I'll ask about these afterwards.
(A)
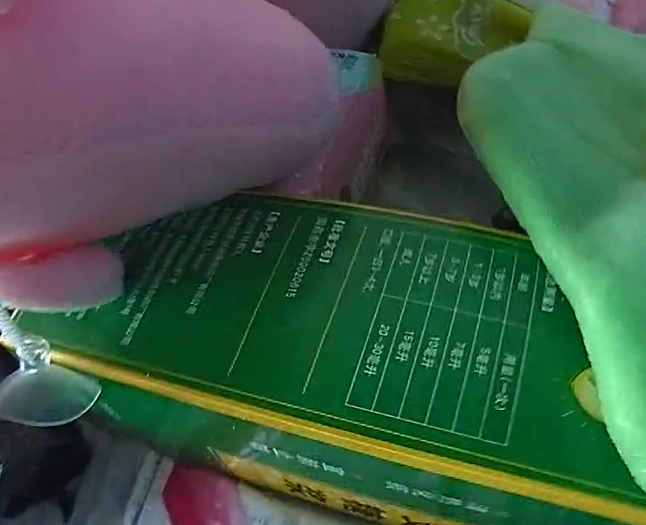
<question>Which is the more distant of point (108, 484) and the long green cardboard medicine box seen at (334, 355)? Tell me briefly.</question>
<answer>point (108, 484)</answer>
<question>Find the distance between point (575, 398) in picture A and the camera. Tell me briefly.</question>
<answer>It's roughly 84 mm from the lens.</answer>
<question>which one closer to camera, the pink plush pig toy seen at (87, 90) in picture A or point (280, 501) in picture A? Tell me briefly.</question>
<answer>The pink plush pig toy seen at (87, 90) in picture A is closest.</answer>
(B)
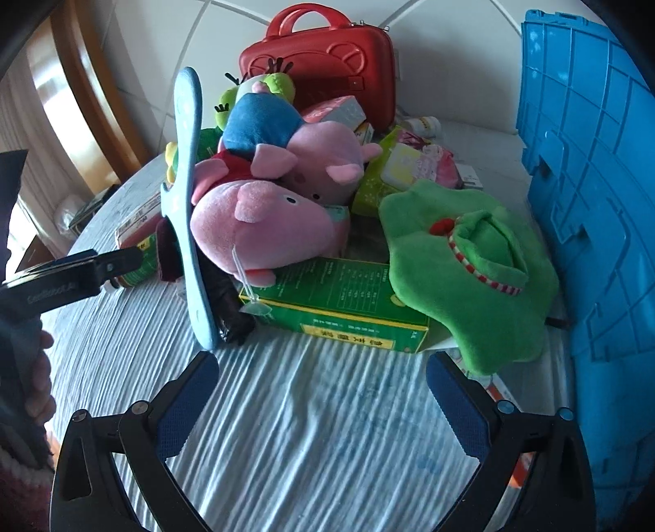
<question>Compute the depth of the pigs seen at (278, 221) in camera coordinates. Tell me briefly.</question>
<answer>Looks like 172 mm.</answer>
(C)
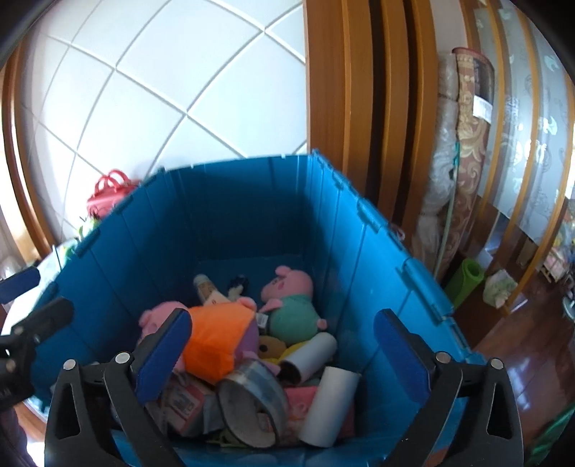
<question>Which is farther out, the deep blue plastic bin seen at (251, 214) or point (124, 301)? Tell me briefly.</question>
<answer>I'd go with the deep blue plastic bin seen at (251, 214).</answer>
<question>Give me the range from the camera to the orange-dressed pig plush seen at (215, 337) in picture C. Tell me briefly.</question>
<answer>224 mm, roughly.</answer>
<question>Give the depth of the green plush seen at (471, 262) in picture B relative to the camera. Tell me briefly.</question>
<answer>The green plush seen at (471, 262) in picture B sits about 170 mm away.</answer>
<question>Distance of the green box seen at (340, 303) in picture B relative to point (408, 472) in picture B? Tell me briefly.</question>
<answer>The distance is about 149 mm.</answer>
